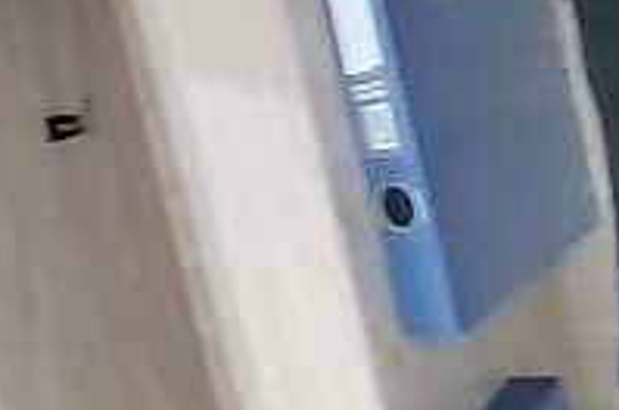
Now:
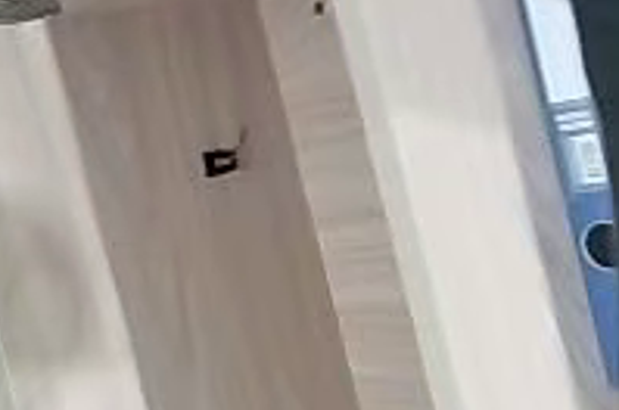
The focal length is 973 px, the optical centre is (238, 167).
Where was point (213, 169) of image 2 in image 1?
[56, 134]
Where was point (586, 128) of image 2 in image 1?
[380, 98]
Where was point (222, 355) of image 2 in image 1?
[65, 315]
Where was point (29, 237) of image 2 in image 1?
out of view
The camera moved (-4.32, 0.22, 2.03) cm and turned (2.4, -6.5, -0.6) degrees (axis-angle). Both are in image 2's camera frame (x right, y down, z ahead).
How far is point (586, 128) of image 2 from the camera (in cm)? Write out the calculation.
Match in image 1: (380, 98)
Lens distortion: small
Without the rotation = (380, 98) rotated by (-2.4, 6.5, 0.6) degrees = (495, 140)
Shift in x = 495 − 586 = -91 px
Pixels from centre = 495 − 238 = 257 px
Depth = (focal length × move right − pixels from centre × move ahead) / shift = (973 × (-4.32) − 257 × 2.03) / (-91) = (-4203.36 − 521.71) / (-91) = -4725.07 / (-91) = 51.9 cm
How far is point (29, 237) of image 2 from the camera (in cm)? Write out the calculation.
Match in image 1: out of view, so can't triangulate
Depth ≈ 74.6 cm
